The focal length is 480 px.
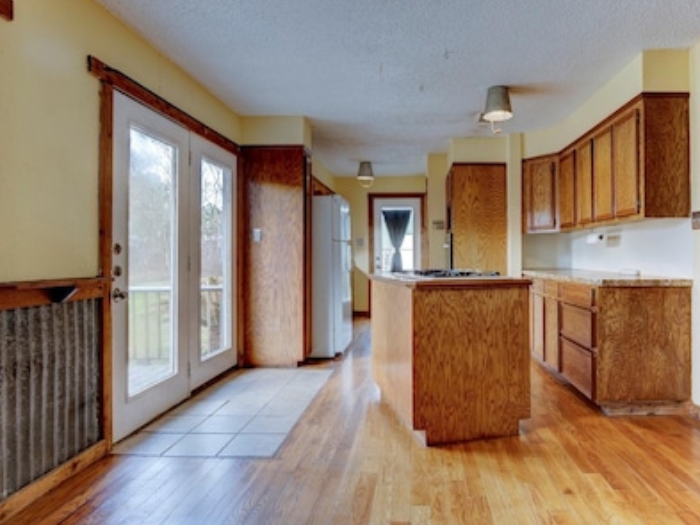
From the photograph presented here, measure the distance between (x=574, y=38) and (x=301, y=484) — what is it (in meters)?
2.93

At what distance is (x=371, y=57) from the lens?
3.21 metres

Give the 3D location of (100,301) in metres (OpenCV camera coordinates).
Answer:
(-1.30, 0.20, 2.72)

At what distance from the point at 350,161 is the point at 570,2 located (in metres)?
4.52

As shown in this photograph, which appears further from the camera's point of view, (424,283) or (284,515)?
(424,283)

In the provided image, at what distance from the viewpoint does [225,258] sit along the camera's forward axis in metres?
4.40

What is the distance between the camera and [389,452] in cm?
257

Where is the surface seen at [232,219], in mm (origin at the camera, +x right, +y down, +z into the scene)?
(-1029, -388, 4489)

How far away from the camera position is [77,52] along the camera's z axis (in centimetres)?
255

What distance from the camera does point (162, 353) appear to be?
135 inches

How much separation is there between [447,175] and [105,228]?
13.2ft

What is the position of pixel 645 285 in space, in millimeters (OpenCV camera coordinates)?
(1953, 152, 2984)

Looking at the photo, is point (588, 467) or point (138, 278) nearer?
point (588, 467)

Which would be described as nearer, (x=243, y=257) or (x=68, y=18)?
(x=68, y=18)

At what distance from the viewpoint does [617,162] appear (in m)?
3.35

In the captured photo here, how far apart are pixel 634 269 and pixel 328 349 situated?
2.90m

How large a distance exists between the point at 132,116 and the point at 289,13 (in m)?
1.12

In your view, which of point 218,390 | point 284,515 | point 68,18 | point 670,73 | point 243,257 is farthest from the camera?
point 243,257

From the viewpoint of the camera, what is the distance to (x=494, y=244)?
5.29 m

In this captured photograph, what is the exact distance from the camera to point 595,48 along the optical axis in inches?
117

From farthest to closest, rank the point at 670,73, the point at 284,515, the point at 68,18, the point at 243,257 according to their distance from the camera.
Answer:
the point at 243,257
the point at 670,73
the point at 68,18
the point at 284,515

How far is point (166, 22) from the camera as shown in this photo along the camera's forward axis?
9.33ft

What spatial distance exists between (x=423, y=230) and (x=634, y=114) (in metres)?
4.96
